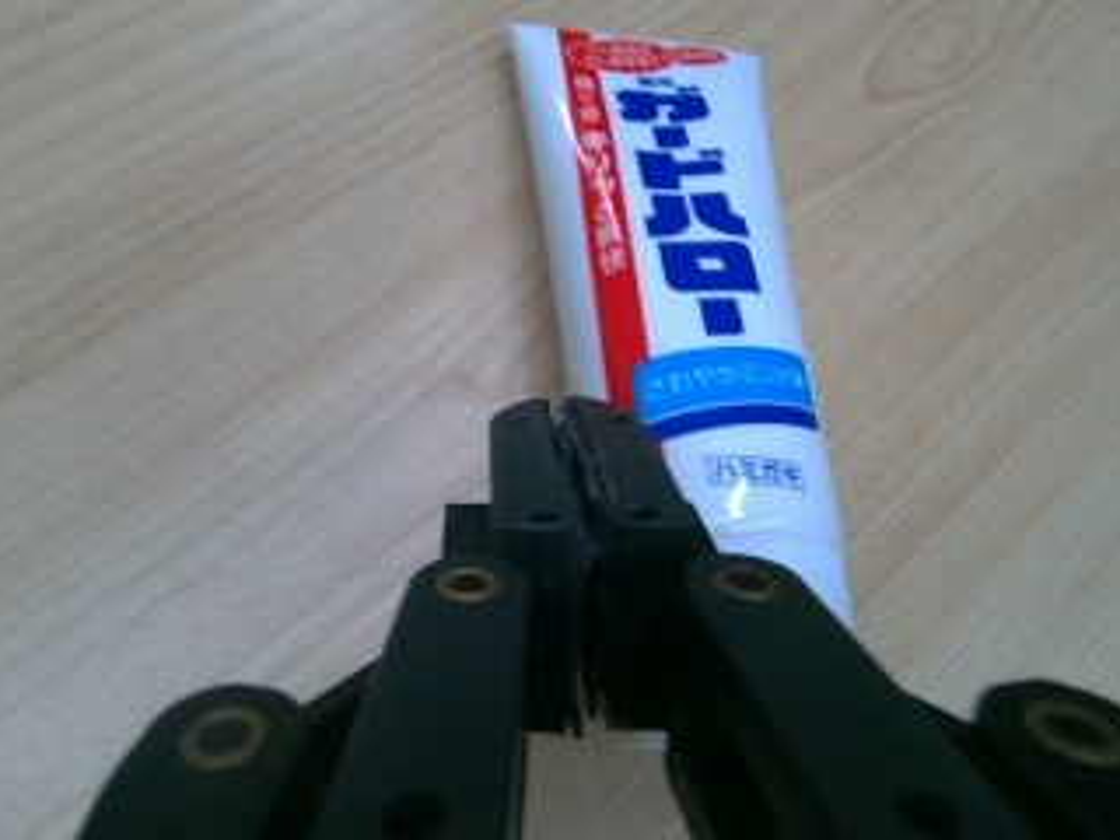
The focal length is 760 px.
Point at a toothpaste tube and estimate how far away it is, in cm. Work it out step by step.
Location: (652, 155)
Edges: (565, 346), (792, 305)
Size in the image = √((792 - 565)² + (346 - 305)²) = 231 px
Actual size ≈ 4.0 cm
Depth = focal length · actual size / size in the image = 760 · 4.0 / 231 = 13.2 cm
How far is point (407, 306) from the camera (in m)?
0.153
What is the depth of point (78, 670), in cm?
12.3
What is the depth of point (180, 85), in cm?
16.6
